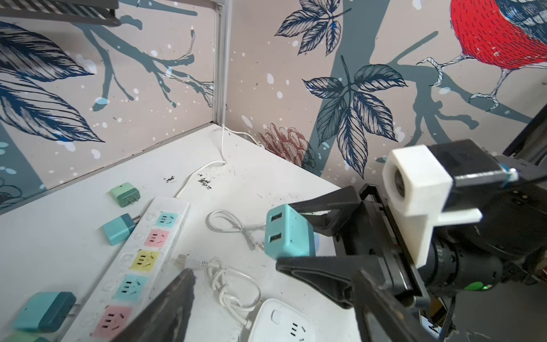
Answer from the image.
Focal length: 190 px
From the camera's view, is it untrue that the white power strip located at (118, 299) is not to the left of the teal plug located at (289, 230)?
Yes

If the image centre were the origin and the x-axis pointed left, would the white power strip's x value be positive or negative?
Positive

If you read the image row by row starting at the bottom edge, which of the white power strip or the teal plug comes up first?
The white power strip

